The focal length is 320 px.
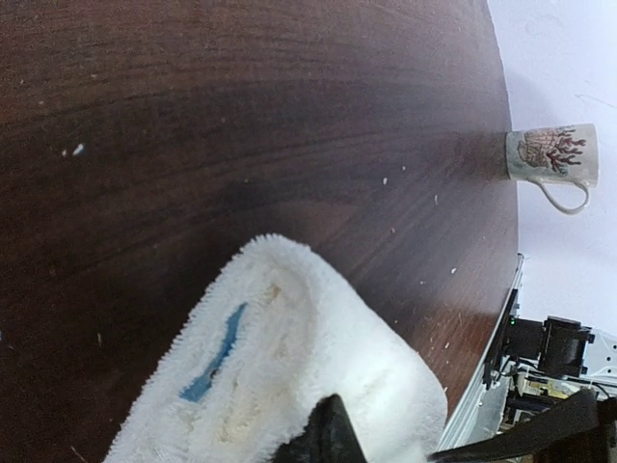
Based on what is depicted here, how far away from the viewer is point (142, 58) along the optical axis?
67mm

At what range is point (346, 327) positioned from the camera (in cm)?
8.8

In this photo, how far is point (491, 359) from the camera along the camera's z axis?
1.275 feet

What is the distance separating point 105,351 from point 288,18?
0.124 m

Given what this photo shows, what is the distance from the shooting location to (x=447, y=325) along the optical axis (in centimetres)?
24.1

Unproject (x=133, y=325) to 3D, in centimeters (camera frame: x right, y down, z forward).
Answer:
(-4.7, 2.2, 7.2)

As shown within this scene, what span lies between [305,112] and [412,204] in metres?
0.091

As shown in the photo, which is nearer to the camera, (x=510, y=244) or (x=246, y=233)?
(x=246, y=233)

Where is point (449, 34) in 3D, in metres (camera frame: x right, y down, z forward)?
(0.117, -0.182, 0.229)

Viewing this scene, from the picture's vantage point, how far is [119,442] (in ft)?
0.219

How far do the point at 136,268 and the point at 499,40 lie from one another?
2.099 feet

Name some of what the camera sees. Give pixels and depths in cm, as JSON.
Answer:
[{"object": "patterned mug", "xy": [551, 159], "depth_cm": 35.3}]

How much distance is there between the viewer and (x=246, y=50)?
0.298 feet

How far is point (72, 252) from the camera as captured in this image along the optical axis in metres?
0.060

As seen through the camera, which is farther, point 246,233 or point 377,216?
point 377,216

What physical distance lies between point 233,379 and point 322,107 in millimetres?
100

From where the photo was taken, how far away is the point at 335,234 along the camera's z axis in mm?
129

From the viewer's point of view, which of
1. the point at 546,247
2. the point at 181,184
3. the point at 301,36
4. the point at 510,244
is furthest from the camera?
the point at 546,247
